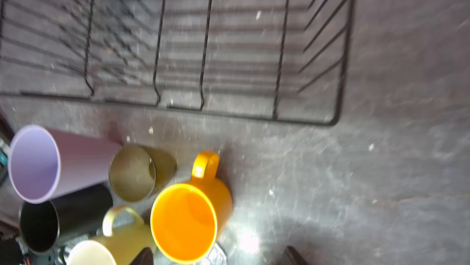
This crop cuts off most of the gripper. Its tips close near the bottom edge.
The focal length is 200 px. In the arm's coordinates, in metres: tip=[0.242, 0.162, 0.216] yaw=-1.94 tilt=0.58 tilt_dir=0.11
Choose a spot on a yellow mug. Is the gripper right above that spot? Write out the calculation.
Yellow mug: at (185, 222)
Spot straight below the gripper: (255, 190)
Offset right in the image ≈ -0.099 m
Offset up in the image ≈ -0.044 m
Image right, in the arm's axes = (cos(yaw), sin(yaw)) = (cos(-1.94), sin(-1.94)) = (-0.361, -0.933)
Image up, in the arm's axes = (-sin(yaw), cos(yaw)) = (0.933, -0.361)
Move = offset right * image right + offset up * image up = -0.099 * (-0.361, -0.933) + (-0.044) * (0.933, -0.361) = (-0.005, 0.108) m
Goal = tip + move = (0.242, 0.162) + (-0.005, 0.108) = (0.237, 0.270) m
Length of the move = sqrt((-0.005)^2 + 0.108^2) = 0.108 m
Lined up (within 0.02 m)? 0.108 >= 0.02, so no
